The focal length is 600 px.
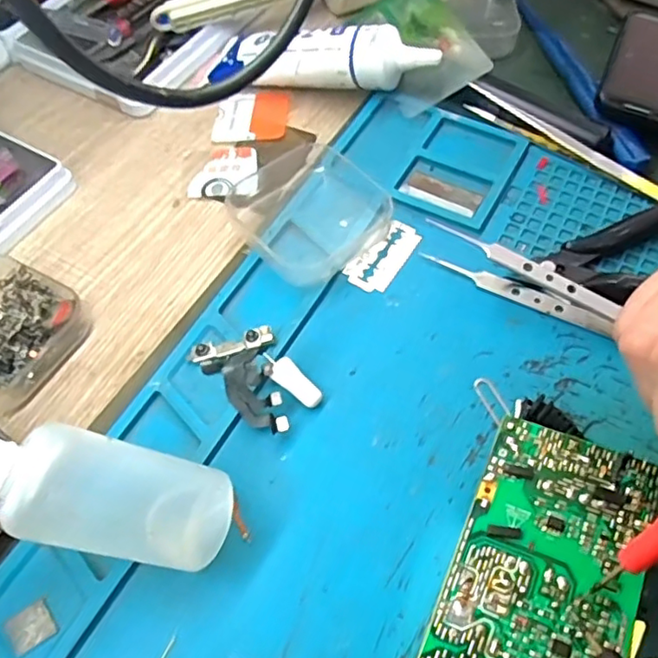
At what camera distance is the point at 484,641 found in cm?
17.0

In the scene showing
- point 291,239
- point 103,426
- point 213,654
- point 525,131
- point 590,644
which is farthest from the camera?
point 525,131

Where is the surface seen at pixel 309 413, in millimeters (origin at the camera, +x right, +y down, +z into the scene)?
(-8, 34, 241)

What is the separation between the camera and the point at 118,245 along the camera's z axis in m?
0.303

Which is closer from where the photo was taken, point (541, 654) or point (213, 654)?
point (541, 654)

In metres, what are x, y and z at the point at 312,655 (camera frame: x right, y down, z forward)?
(-0.006, 0.110, 0.192)

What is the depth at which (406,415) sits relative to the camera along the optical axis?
0.783 feet

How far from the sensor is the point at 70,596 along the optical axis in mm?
205

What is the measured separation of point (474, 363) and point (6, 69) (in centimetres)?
32.4

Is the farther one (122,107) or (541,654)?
(122,107)

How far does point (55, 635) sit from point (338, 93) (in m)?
0.291

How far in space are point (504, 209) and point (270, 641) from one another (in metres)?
0.220

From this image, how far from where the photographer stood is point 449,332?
0.260 m

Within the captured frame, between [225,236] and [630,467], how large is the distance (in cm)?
20.6

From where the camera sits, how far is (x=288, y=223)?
0.961 ft

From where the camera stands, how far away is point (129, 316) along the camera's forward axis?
0.279 meters

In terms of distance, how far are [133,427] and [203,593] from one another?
7.1 cm

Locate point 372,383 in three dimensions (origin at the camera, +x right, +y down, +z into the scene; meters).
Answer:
(0.018, 0.023, 0.247)

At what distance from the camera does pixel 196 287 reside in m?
0.287

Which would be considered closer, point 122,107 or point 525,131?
point 525,131

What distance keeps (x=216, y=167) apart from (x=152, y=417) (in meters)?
0.146

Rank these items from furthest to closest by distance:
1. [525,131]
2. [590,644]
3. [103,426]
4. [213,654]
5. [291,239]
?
[525,131], [291,239], [103,426], [213,654], [590,644]

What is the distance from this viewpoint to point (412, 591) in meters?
0.202
